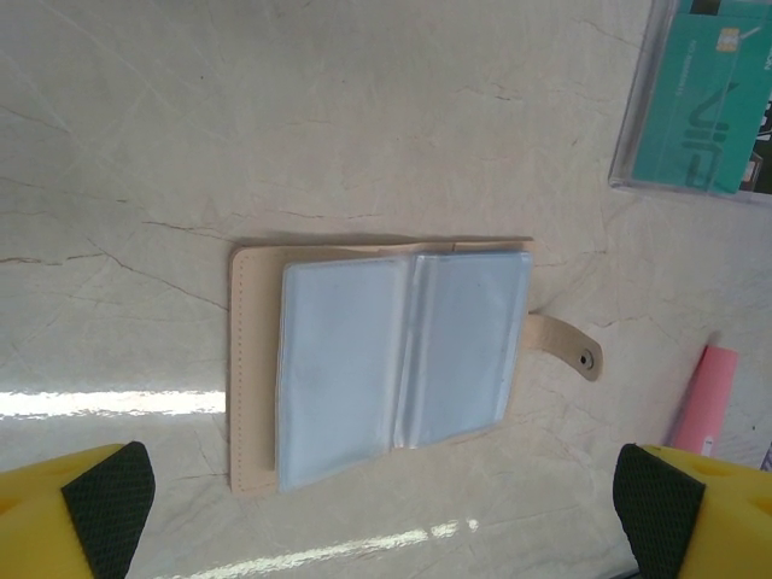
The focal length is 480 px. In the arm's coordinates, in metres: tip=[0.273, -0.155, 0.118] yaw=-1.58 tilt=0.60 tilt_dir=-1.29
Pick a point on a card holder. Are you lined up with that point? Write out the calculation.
Card holder: pixel (398, 362)
Going straight down, the gripper lands at: (231, 322)
Gap right in the image ≈ 0.068 m
Gap up in the image ≈ -0.031 m
Image right, in the arm's axes = (cos(yaw), sin(yaw)) = (cos(-1.58), sin(-1.58)) = (-0.009, -1.000)
Image up, in the arm's axes = (-sin(yaw), cos(yaw)) = (1.000, -0.009)
Move = gap right * image right + gap up * image up = 0.068 * (-0.009, -1.000) + (-0.031) * (1.000, -0.009) = (-0.032, -0.068) m
Target = tip + move = (0.273, -0.155) + (-0.032, -0.068) = (0.241, -0.223) m
Distance to move = sqrt((-0.032)^2 + (-0.068)^2) = 0.075 m
Lined up (within 0.02 m)? 0.075 >= 0.02, so no
